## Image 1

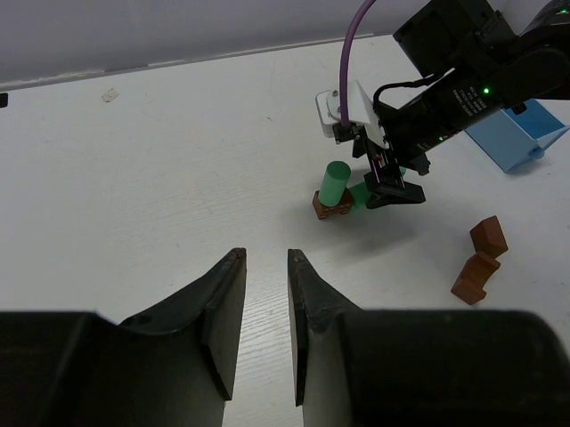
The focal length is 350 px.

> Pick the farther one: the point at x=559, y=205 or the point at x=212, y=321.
The point at x=559, y=205
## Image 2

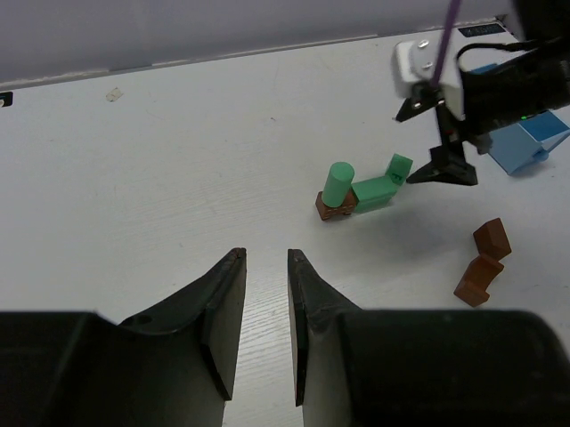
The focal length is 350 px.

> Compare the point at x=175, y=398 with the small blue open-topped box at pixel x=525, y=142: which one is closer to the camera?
The point at x=175, y=398
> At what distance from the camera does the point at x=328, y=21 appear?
0.695 metres
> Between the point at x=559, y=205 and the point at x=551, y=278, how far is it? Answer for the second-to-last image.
0.135 metres
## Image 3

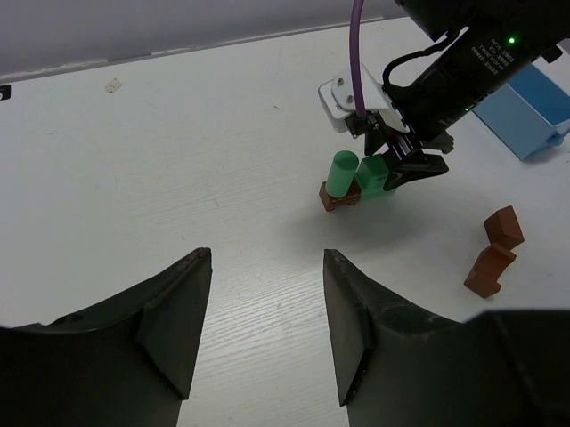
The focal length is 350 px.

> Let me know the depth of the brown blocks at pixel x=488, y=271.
0.423 metres
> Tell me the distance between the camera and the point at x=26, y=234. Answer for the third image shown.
0.431 metres
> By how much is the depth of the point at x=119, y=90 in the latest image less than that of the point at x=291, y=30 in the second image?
0.132 metres
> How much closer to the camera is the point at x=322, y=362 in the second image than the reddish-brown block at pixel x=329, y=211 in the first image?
0.415 metres
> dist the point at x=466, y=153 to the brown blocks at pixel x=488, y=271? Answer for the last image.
0.198 metres
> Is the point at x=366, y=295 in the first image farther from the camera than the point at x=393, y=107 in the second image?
No
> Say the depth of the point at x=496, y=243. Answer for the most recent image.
0.426 metres
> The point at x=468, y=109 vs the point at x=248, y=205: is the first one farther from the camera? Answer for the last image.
No
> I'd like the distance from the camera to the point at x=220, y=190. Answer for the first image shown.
0.492 metres
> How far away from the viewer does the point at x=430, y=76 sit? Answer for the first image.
0.337 metres
